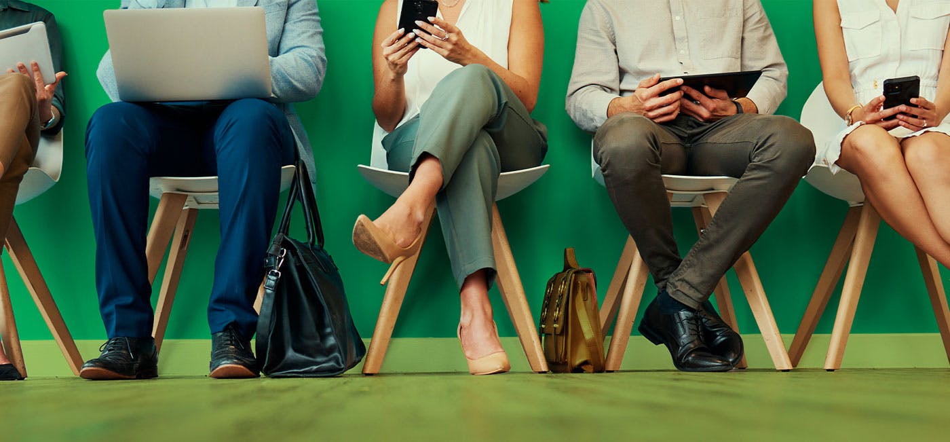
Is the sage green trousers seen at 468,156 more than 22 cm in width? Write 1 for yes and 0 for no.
1
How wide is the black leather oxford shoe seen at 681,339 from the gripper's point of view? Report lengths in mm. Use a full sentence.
The black leather oxford shoe seen at 681,339 has a width of 113 mm.
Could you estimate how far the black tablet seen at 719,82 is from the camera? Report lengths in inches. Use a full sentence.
The range from the camera to the black tablet seen at 719,82 is 95.5 in.
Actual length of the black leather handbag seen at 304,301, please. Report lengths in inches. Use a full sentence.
The maximum extent of the black leather handbag seen at 304,301 is roughly 17.5 in.
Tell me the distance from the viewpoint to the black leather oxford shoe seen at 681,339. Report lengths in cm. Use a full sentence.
Seen from the camera, the black leather oxford shoe seen at 681,339 lies at a depth of 225.8 cm.
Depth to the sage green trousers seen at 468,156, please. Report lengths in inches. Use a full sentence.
The sage green trousers seen at 468,156 sits 85.2 in from the camera.
